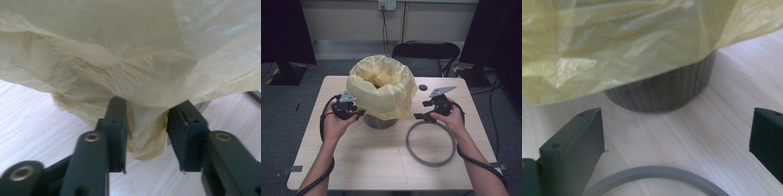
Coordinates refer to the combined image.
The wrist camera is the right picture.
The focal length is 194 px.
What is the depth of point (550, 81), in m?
0.14
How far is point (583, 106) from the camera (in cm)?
27.2
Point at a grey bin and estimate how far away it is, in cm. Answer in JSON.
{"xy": [667, 90], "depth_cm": 22.1}
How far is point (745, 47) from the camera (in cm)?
30.3
